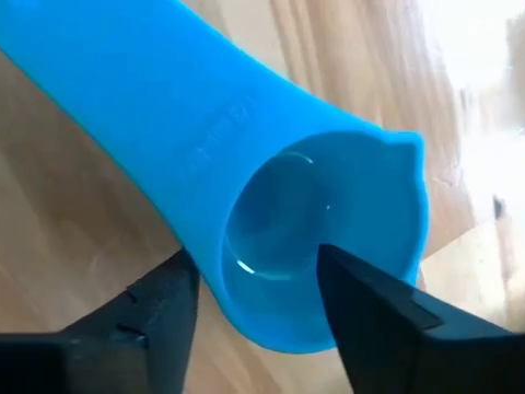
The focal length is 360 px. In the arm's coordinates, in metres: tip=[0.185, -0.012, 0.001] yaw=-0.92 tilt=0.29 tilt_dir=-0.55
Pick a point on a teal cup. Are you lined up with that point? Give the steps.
Teal cup: pixel (312, 208)
Going straight down, the gripper lands at: (251, 243)
Gap right in the picture ≈ 0.019 m
Gap up in the picture ≈ 0.012 m
Picture right, in the arm's axes = (cos(yaw), sin(yaw)) = (cos(-0.92), sin(-0.92)) = (0.606, -0.796)
Picture up, in the arm's axes = (-sin(yaw), cos(yaw)) = (0.796, 0.606)
Move = gap right * picture right + gap up * picture up = 0.019 * (0.606, -0.796) + 0.012 * (0.796, 0.606) = (0.021, -0.008) m
New position = tip + move = (0.185, -0.012) + (0.021, -0.008) = (0.206, -0.020) m
Length of the move = sqrt(0.021^2 + (-0.008)^2) = 0.022 m
Lined up (within 0.02 m)? 0.022 >= 0.02, so no
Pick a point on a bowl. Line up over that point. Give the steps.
Bowl: pixel (289, 219)
Going straight down, the gripper lands at: (251, 243)
Gap right in the picture ≈ 0.012 m
Gap up in the picture ≈ 0.008 m
Picture right, in the arm's axes = (cos(yaw), sin(yaw)) = (cos(-0.92), sin(-0.92)) = (0.606, -0.796)
Picture up, in the arm's axes = (-sin(yaw), cos(yaw)) = (0.796, 0.606)
Move = gap right * picture right + gap up * picture up = 0.012 * (0.606, -0.796) + 0.008 * (0.796, 0.606) = (0.014, -0.005) m
New position = tip + move = (0.185, -0.012) + (0.014, -0.005) = (0.199, -0.017) m
Length of the move = sqrt(0.014^2 + (-0.005)^2) = 0.015 m
Lined up to begin with (within 0.02 m)? 0.015 < 0.02, so yes
